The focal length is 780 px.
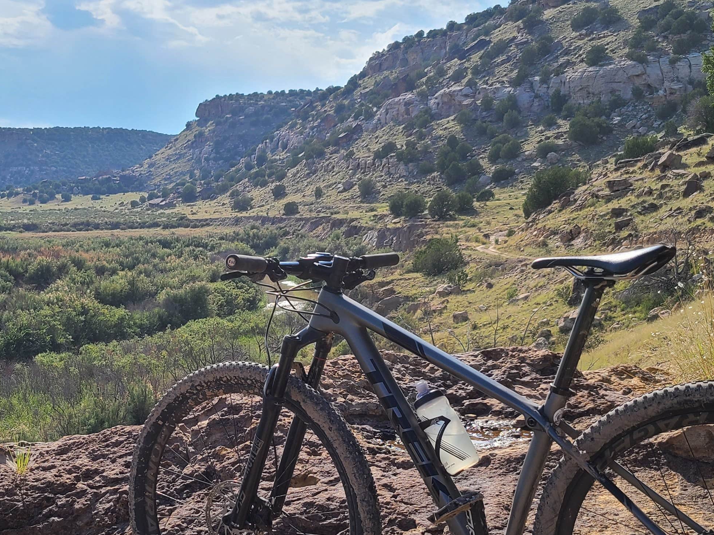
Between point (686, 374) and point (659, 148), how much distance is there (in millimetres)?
33590

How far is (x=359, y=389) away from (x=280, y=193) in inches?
2804

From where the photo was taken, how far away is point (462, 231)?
3672cm

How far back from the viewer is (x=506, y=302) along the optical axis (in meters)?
21.9

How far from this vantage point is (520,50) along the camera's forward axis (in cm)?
7812

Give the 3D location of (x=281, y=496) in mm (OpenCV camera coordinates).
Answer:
(-314, 945, 3100)

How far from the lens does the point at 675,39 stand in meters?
60.4

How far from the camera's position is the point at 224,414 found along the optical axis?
4.46 m

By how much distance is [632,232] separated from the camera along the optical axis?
2425 centimetres

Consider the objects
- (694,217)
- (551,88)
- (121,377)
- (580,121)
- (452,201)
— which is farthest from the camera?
(551,88)

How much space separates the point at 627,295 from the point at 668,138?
24.9 m

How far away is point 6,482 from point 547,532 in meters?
3.15

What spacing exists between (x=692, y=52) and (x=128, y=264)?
42752 millimetres

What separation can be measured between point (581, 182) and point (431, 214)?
28.6 ft

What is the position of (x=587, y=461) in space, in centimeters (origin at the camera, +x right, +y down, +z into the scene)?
(67, 58, 232)

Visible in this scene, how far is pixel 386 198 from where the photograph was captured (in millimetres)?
58301

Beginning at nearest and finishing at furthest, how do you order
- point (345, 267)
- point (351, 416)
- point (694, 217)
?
point (345, 267) → point (351, 416) → point (694, 217)

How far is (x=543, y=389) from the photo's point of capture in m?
4.86

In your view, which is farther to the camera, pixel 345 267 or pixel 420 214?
pixel 420 214

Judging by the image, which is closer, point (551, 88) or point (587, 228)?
point (587, 228)

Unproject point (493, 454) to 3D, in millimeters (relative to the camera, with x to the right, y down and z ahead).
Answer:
(699, 988, 4088)

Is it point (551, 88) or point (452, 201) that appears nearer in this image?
point (452, 201)

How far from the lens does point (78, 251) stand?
39027 mm
